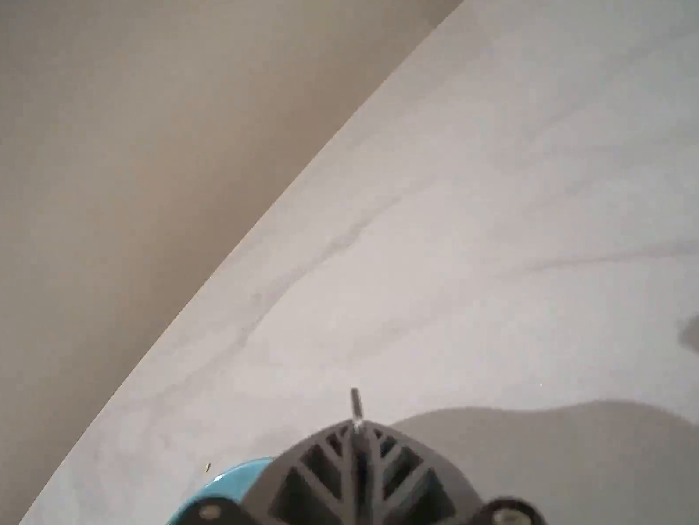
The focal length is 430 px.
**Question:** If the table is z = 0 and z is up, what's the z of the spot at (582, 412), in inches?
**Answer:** It's 0.0 inches up.

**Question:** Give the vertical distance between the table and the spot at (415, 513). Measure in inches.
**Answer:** Its height is 3.1 inches.

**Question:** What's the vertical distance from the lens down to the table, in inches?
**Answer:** The camera is at 6.1 inches.

